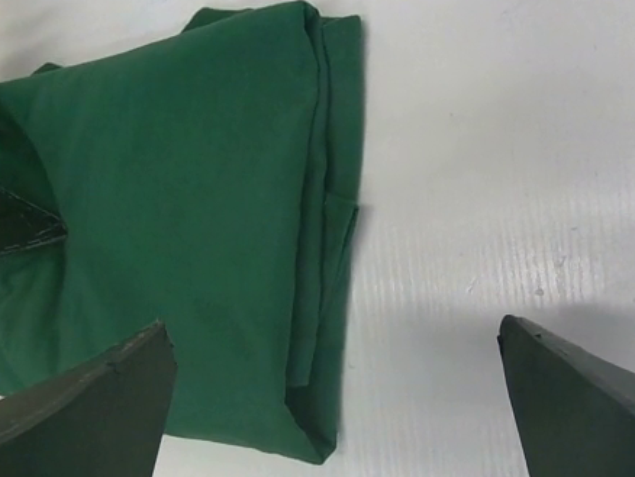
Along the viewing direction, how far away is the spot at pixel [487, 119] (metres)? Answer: Roughly 0.241 m.
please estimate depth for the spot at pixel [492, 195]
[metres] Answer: Estimated at 0.238 m.
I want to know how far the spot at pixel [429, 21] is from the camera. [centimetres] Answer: Somewhere near 25.9 cm.
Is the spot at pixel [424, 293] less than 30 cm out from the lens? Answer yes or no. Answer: Yes
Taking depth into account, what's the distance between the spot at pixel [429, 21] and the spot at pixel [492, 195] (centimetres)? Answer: They're about 8.7 cm apart.
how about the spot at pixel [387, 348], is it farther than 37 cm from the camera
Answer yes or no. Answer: No
